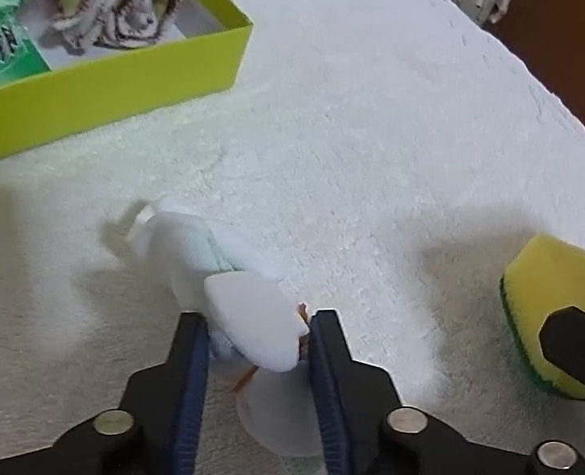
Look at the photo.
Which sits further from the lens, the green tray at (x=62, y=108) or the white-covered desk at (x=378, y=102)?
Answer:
the white-covered desk
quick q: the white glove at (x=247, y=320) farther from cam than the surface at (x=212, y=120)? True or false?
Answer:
false
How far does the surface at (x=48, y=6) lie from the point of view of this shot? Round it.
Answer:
19 cm
